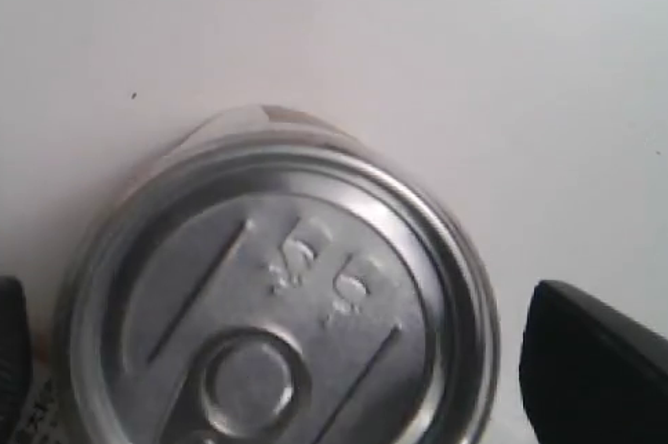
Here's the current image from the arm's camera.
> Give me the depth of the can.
about 11 centimetres
